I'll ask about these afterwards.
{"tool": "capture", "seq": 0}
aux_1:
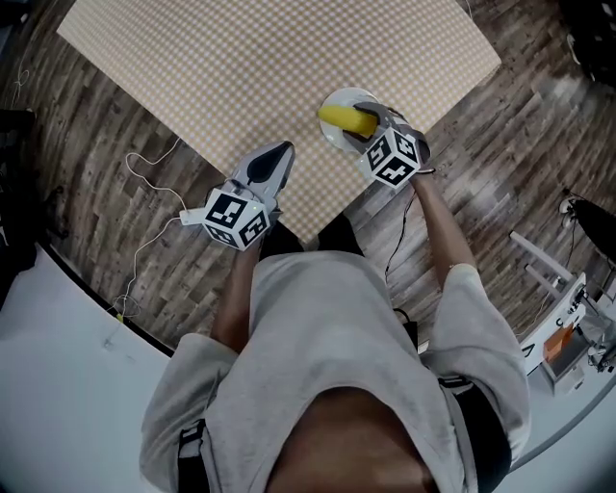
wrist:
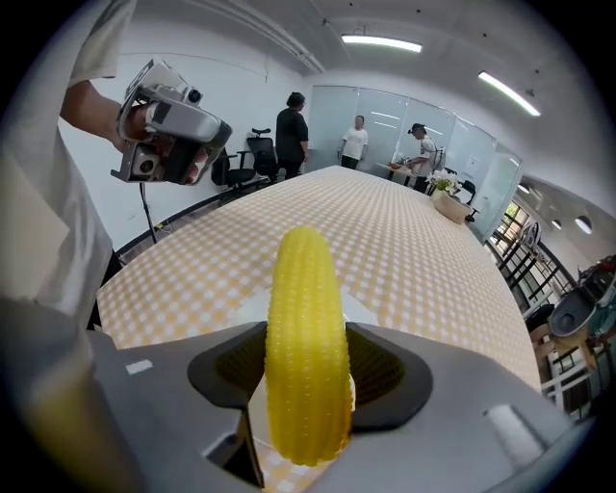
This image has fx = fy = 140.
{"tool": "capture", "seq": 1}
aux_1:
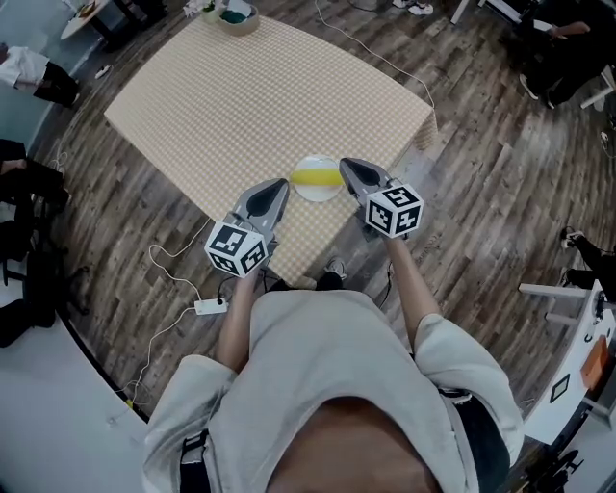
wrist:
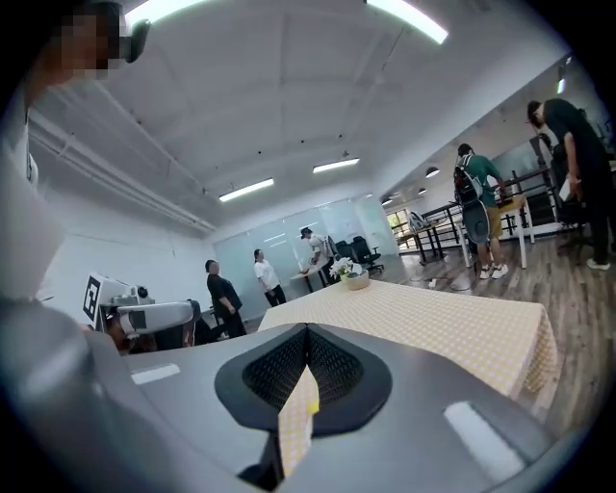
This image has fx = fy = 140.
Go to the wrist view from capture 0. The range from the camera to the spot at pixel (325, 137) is 299 cm.
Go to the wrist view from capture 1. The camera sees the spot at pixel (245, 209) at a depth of 389 cm.
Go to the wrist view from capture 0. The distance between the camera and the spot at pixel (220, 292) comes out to 16 cm.
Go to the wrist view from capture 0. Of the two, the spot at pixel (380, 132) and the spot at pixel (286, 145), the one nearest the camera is the spot at pixel (286, 145).
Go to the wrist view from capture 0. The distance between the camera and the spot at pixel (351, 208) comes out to 39 cm.
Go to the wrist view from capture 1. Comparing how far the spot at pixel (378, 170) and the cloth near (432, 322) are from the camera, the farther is the spot at pixel (378, 170).
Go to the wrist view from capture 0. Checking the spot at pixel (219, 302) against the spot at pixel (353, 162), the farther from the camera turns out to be the spot at pixel (353, 162).
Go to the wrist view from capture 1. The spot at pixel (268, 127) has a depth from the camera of 234 cm.
